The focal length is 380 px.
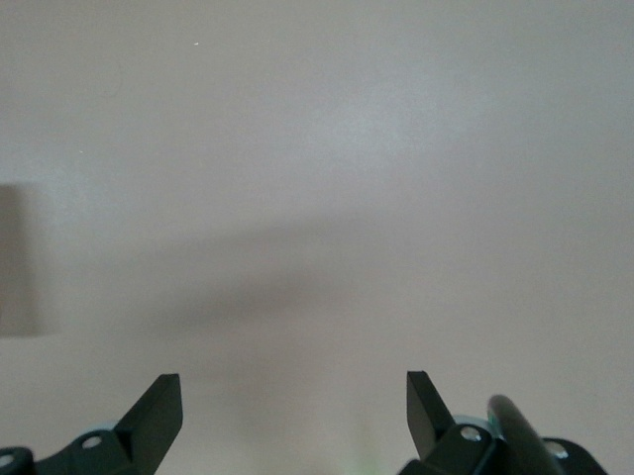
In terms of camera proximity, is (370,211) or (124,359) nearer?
(370,211)

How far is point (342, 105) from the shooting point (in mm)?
572

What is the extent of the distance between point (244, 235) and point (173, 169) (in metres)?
0.148

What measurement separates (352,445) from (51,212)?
63.4 cm

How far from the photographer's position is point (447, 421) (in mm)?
114

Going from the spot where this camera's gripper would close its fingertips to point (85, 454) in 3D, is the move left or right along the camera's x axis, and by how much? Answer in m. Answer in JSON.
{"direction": "left", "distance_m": 0.050}

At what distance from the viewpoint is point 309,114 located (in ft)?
1.886

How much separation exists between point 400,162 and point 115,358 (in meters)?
0.572

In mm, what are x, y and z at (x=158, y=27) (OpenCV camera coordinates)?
(-236, -312, 558)

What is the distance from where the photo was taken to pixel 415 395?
0.134 m

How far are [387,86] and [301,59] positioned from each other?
0.437ft

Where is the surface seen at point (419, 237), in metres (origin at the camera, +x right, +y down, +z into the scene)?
(0.157, -0.002, 0.603)

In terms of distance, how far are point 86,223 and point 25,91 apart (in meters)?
0.214

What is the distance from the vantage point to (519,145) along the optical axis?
1.895 ft

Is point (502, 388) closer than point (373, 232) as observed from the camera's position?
No

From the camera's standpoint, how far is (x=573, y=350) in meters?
0.629

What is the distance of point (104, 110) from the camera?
57.8 cm

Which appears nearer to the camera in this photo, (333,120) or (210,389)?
(333,120)

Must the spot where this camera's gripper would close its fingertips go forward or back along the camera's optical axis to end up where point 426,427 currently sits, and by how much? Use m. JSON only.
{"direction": "back", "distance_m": 0.043}

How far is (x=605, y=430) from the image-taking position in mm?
652

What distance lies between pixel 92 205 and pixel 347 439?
57.6cm

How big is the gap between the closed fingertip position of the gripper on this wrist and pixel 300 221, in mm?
447

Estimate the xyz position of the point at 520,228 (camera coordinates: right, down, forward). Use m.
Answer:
(0.315, -0.017, 0.598)

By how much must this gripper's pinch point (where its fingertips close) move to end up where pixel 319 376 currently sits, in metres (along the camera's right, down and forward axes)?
(0.011, 0.172, 0.480)

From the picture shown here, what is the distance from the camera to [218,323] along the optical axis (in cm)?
63.2
